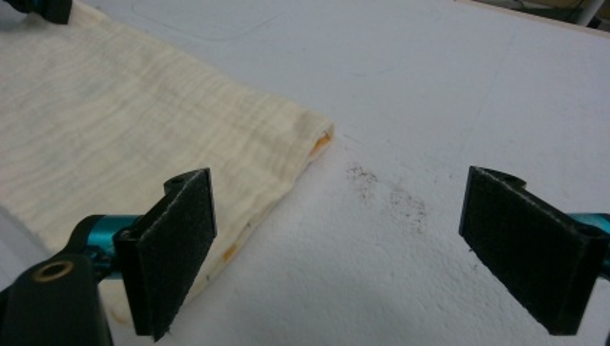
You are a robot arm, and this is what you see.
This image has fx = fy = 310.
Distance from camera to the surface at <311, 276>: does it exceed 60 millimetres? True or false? true
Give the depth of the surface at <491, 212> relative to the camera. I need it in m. 0.085 metres
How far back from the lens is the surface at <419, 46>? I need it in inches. 10.7 inches
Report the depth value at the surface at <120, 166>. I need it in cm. 17.6 centimetres
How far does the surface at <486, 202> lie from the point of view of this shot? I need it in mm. 87 millimetres
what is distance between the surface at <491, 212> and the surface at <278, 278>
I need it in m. 0.087 metres
